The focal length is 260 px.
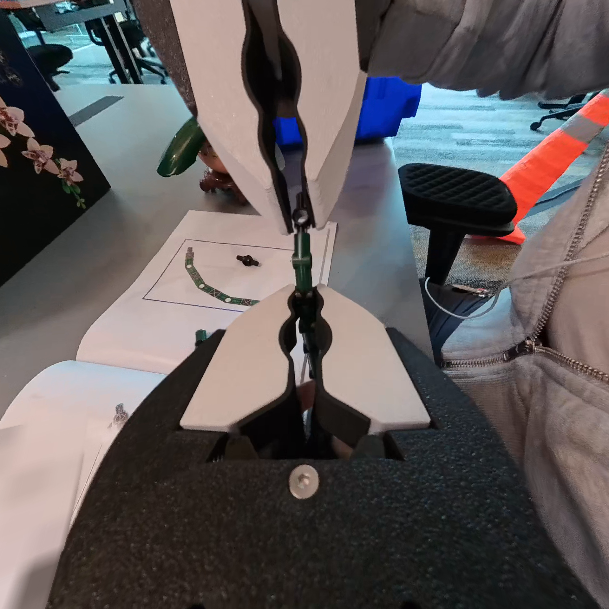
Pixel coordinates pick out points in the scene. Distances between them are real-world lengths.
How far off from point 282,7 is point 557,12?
248 mm

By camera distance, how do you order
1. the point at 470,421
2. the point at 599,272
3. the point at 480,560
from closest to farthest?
the point at 480,560 → the point at 470,421 → the point at 599,272

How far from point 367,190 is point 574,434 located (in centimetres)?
29.4

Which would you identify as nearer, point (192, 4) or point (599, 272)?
point (192, 4)

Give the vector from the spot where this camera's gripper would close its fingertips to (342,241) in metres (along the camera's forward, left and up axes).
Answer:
(0.122, -0.039, 0.056)

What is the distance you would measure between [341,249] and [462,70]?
0.173 metres

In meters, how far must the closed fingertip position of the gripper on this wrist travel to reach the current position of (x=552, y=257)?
0.163

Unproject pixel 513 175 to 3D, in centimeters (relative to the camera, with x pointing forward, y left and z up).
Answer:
(111.7, -91.2, 56.2)

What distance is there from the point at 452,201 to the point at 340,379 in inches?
15.68

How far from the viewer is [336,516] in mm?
45

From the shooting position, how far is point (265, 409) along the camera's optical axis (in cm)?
6.7

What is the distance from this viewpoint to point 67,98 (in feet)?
1.863

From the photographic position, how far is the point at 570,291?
0.495 ft

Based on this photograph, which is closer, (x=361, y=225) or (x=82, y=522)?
(x=82, y=522)

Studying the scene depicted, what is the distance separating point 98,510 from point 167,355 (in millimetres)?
154

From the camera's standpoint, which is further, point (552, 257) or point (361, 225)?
point (361, 225)

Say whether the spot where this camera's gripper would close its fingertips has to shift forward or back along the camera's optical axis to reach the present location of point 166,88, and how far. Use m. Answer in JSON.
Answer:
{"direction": "forward", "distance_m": 0.458}

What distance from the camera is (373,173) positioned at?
350 millimetres

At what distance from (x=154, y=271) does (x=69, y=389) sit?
0.117 meters

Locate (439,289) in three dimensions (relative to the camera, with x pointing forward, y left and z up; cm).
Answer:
(37.3, -19.7, 2.2)

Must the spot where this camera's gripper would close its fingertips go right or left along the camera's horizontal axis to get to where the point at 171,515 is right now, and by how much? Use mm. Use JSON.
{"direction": "left", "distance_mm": 24}

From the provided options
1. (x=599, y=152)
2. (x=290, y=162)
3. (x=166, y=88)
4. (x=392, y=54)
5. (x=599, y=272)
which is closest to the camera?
(x=599, y=272)

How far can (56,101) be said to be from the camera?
0.852 feet

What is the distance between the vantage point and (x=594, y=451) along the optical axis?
10.6cm

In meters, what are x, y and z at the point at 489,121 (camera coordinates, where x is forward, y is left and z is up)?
(2.178, -1.578, 1.564)

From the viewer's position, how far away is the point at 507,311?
216 millimetres

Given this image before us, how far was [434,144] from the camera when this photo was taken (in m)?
1.949
